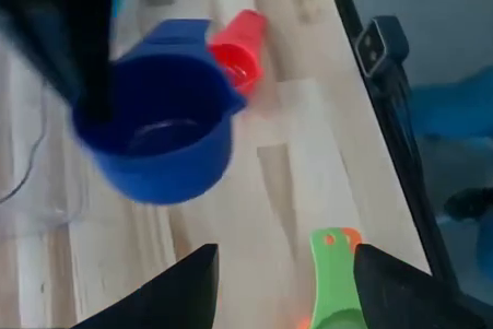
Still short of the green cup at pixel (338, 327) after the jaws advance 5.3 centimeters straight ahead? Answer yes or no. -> yes
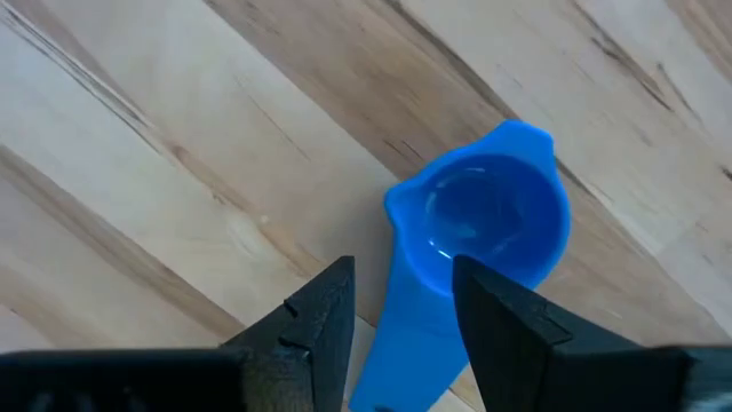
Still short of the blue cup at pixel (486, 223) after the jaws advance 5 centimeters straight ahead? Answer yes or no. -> no
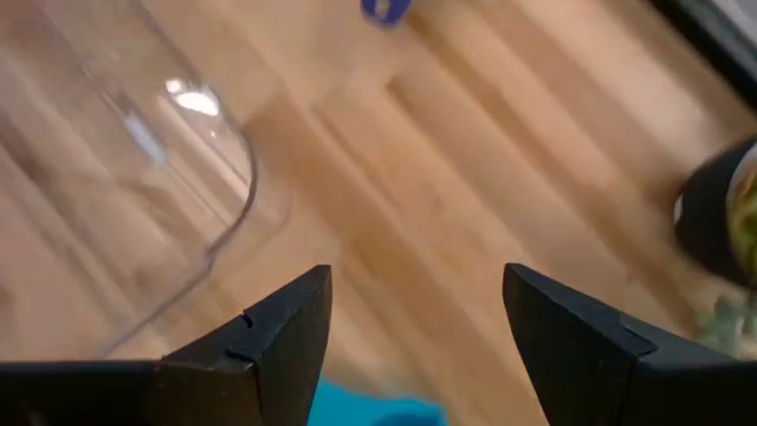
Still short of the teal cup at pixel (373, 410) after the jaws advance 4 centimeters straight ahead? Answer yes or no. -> yes
